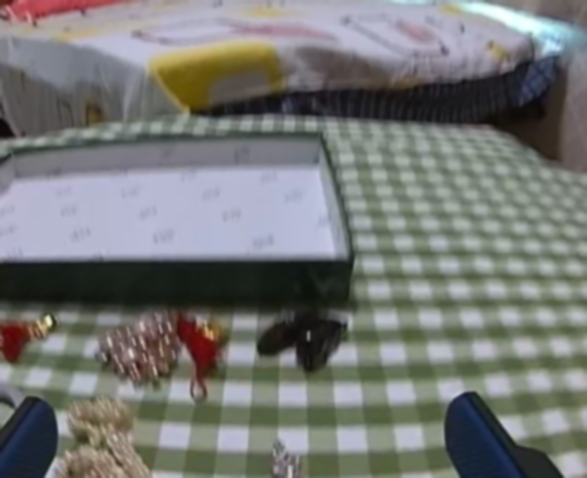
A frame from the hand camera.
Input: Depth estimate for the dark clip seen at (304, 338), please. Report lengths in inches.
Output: approx. 10 inches
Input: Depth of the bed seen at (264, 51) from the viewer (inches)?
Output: approx. 28 inches
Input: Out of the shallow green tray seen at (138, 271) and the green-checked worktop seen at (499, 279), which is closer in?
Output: the shallow green tray
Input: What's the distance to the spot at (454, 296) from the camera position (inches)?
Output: approx. 12 inches
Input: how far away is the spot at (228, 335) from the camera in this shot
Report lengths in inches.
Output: approx. 11 inches
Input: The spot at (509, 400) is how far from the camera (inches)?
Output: approx. 9 inches
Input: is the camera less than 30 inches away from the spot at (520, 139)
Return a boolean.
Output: false
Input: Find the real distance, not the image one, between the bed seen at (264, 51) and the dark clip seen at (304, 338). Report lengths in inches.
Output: approx. 23 inches
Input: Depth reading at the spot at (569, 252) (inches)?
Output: approx. 14 inches
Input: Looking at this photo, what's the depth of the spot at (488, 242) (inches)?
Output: approx. 15 inches
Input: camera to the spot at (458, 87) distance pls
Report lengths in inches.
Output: approx. 43 inches
